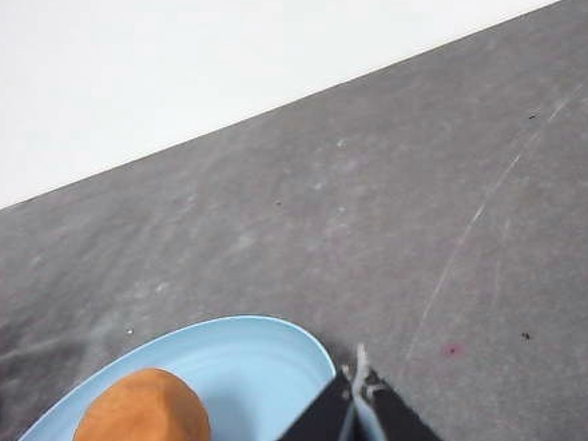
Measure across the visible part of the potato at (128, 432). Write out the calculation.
Actual size: about 6.0 cm
Opposite edges: (73, 434), (210, 431)
Size in pixels = sqrt((210 - 73)^2 + (434 - 431)^2) = 137 px
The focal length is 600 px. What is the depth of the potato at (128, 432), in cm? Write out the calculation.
Depth = focal length * actual size / size in pixels = 600 * 6.0 / 137 = 26.3 cm
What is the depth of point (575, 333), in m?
0.28
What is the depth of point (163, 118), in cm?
77.5
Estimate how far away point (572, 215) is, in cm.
35.3
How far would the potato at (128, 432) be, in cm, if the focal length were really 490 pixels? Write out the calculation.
Depth = focal length * actual size / size in pixels = 490 * 6.0 / 137 = 21.5 cm
